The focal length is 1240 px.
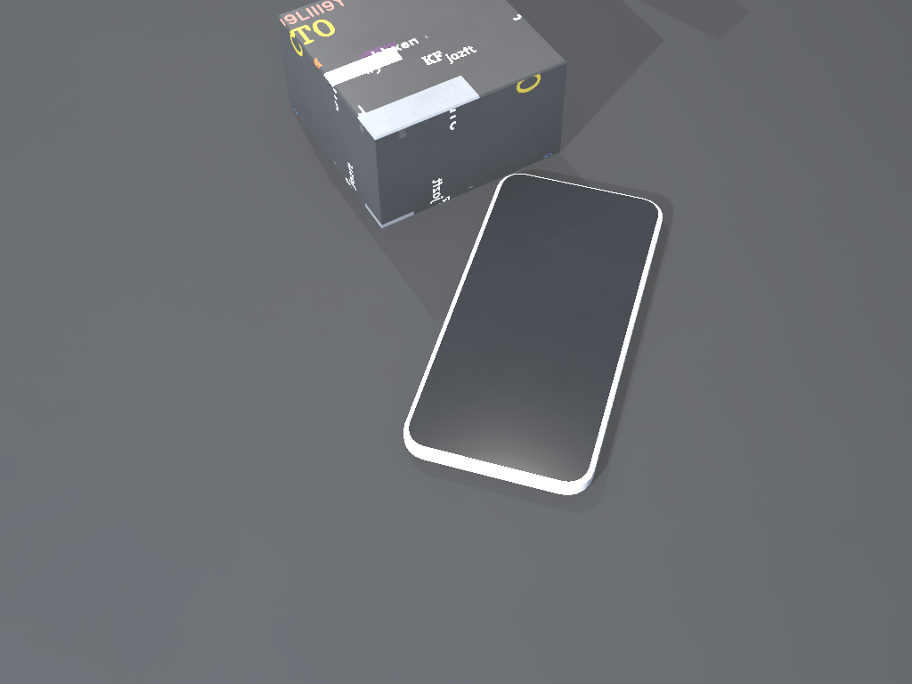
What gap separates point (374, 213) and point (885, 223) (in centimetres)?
23.1

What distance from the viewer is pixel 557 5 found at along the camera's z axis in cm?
66.0

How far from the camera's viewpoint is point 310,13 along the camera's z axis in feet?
1.87

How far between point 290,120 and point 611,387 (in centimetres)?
21.9

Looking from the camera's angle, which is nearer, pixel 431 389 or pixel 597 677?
pixel 597 677

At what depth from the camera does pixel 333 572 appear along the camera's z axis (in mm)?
459

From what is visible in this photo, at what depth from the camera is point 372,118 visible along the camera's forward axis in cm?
52.6

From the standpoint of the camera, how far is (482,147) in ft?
1.83

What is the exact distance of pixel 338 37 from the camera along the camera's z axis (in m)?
0.56

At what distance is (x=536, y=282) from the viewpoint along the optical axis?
0.53m

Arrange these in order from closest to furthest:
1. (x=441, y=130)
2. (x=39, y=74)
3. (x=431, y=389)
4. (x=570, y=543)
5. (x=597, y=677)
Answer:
1. (x=597, y=677)
2. (x=570, y=543)
3. (x=431, y=389)
4. (x=441, y=130)
5. (x=39, y=74)

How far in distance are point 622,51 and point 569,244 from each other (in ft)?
0.47

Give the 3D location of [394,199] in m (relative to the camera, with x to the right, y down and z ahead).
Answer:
(-0.027, -0.063, 0.553)

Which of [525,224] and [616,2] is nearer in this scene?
[525,224]

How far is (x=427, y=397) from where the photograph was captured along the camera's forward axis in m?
0.50

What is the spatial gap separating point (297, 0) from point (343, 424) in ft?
0.90

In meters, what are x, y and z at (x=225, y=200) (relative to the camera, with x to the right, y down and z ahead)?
(-0.106, -0.065, 0.575)
